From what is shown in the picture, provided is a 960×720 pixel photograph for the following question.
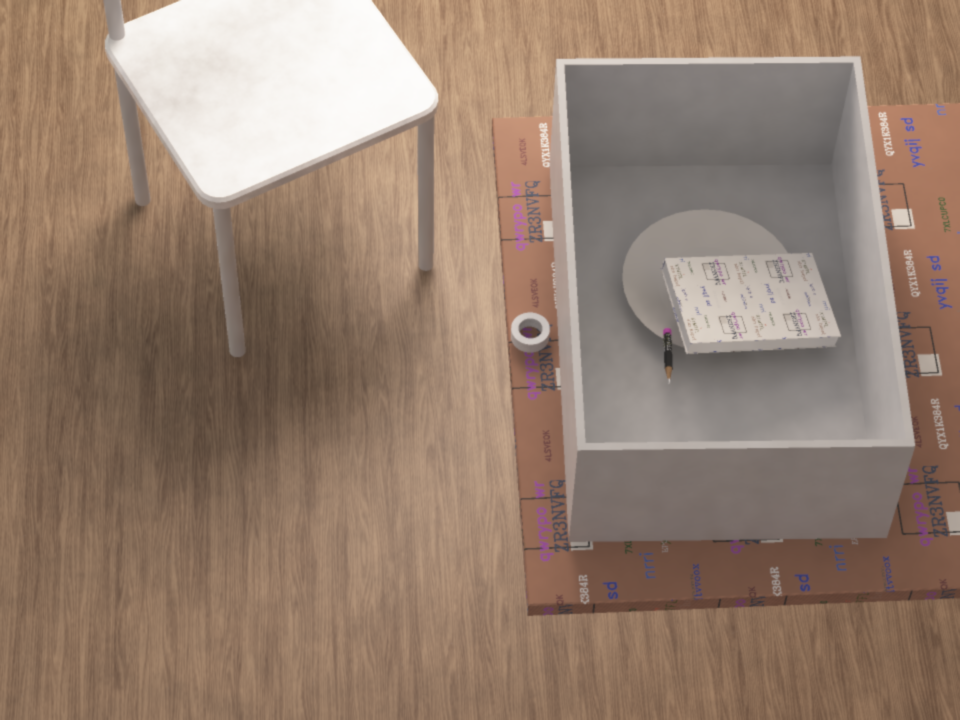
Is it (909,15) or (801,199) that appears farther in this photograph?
(909,15)

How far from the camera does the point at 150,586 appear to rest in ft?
13.663

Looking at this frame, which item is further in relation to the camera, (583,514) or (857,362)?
(857,362)

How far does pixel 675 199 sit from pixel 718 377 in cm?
29.3

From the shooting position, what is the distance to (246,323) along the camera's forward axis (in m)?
4.458

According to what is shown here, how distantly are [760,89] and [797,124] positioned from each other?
0.095m

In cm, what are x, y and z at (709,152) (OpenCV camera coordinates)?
(31.5, -28.5, 345.2)

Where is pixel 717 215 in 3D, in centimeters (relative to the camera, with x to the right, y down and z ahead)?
(32.1, -19.5, 340.3)

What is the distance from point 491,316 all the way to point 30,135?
94.5 cm

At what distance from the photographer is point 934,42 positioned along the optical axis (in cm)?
484.7

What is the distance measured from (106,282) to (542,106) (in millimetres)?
889

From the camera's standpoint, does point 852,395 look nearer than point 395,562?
Yes

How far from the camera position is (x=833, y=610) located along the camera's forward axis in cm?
416.2

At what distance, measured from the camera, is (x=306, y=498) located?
4262 millimetres

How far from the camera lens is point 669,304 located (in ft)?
10.962

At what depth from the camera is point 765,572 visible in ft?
10.264

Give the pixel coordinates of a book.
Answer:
(749,303)

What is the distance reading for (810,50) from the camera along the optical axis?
4830 mm
